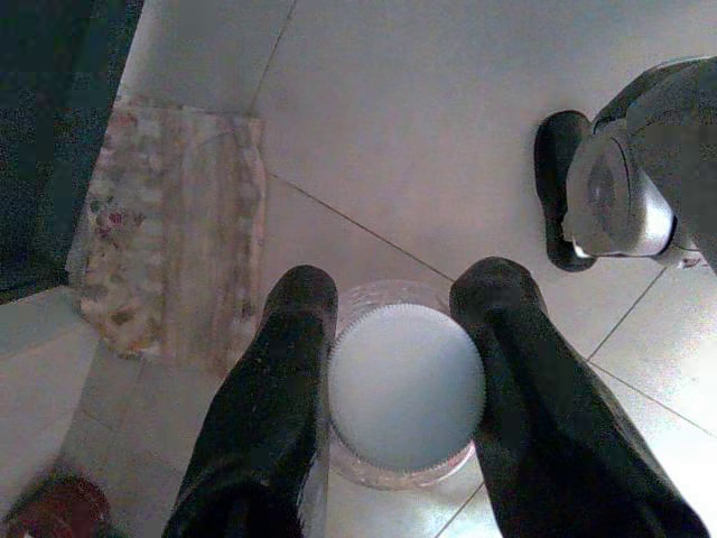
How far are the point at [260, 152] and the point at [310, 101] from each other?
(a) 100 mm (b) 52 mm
a
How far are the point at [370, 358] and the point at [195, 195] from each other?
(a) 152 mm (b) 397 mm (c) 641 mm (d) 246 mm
c
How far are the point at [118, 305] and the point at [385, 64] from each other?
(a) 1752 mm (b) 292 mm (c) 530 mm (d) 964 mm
c
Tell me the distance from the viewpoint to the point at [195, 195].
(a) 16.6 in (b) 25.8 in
b
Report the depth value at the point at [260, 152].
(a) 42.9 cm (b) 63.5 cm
b
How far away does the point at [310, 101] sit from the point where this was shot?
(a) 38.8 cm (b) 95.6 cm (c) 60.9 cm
c
